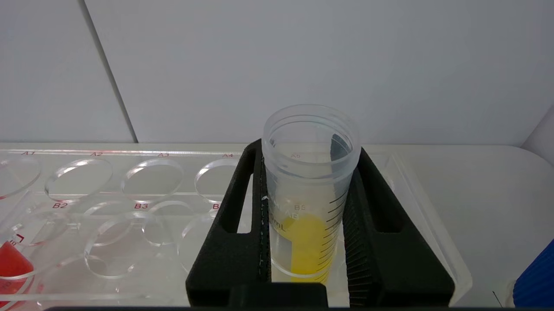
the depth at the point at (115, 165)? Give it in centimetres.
25.3 cm

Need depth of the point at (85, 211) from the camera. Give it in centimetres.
20.8 cm

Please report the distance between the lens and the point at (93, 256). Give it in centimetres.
17.7 cm

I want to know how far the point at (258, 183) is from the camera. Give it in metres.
0.102 m

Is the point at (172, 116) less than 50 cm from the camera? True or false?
True

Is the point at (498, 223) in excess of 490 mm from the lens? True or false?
False

